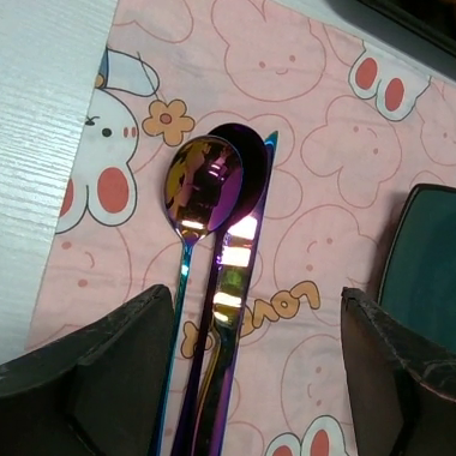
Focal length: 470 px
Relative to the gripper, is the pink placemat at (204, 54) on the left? Yes.
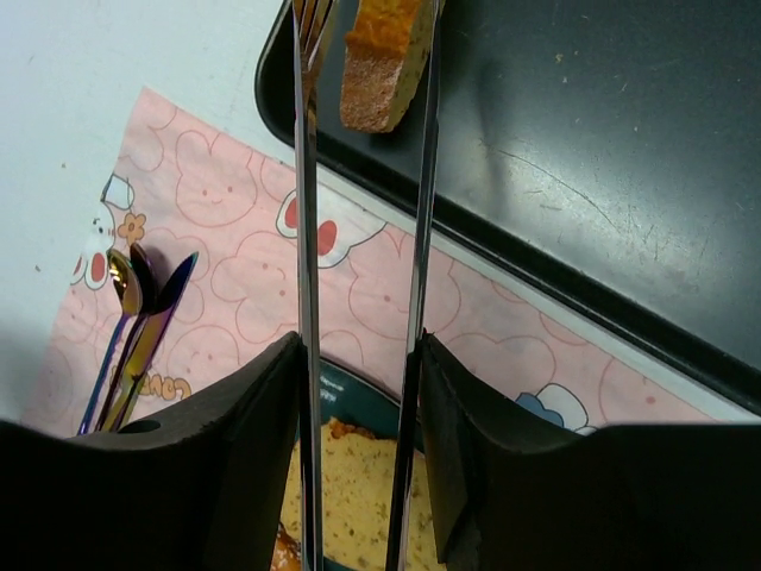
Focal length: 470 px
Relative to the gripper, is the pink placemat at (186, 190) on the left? Yes.
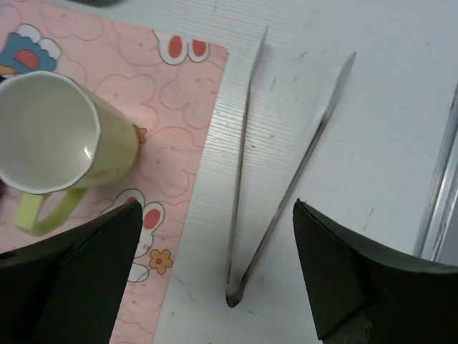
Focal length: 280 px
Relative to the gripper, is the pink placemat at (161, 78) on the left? Yes.
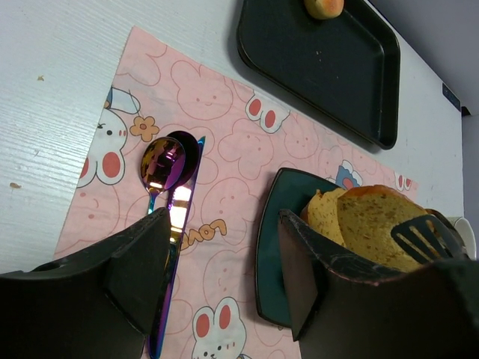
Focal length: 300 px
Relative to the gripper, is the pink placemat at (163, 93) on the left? Yes.
